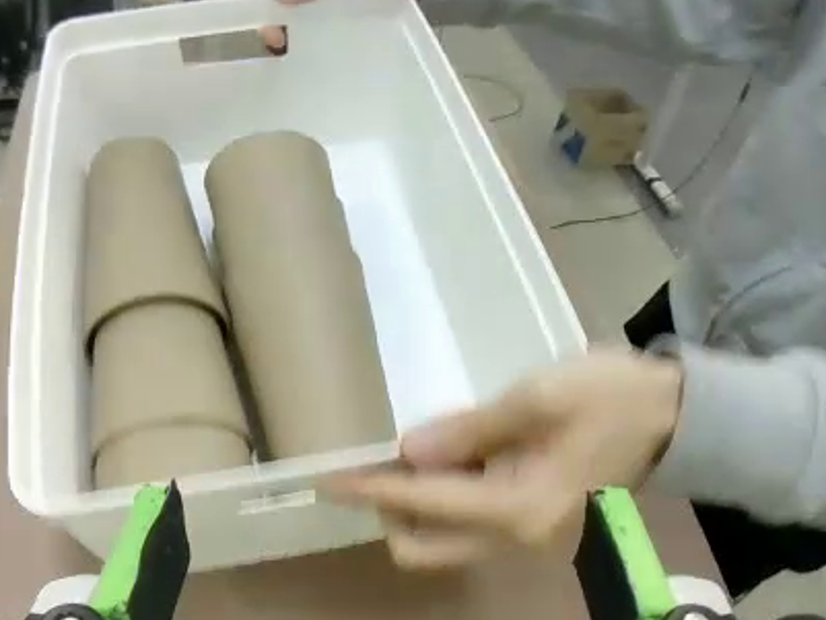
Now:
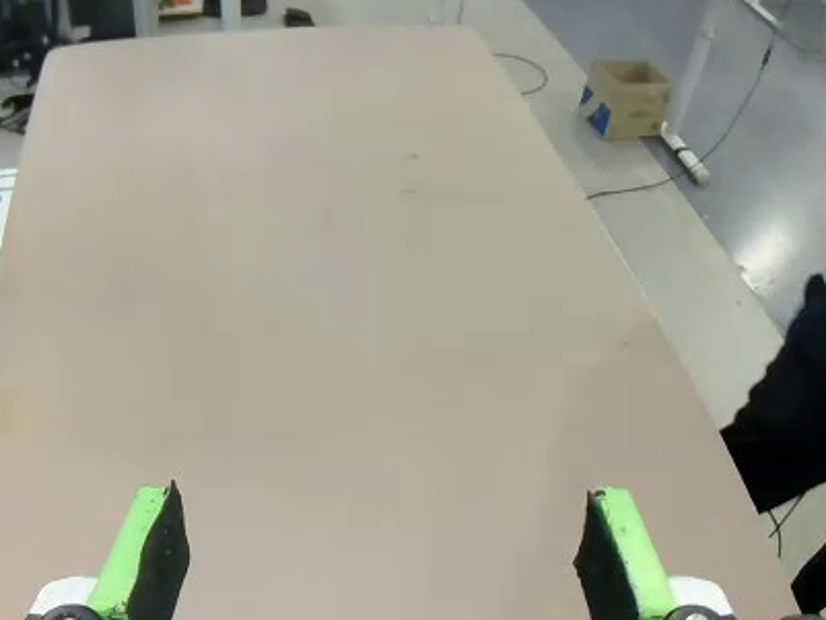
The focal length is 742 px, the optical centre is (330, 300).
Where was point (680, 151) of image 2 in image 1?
[653, 181]
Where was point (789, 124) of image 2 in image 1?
[763, 157]
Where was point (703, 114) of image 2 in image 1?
[678, 144]
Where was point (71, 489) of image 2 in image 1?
[49, 537]
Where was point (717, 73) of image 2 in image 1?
[693, 102]
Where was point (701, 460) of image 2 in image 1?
[665, 520]
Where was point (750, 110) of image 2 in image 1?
[725, 141]
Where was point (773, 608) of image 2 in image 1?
out of view
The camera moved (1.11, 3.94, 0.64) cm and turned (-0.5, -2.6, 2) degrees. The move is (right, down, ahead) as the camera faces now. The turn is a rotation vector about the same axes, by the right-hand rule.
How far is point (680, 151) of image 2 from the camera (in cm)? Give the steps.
In image 1: (653, 181)
Lens distortion: too large to triangulate
Depth by eye ≈ 238.5 cm
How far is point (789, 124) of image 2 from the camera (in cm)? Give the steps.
In image 1: (763, 157)
Lens distortion: too large to triangulate
Depth by eye ≈ 268.2 cm
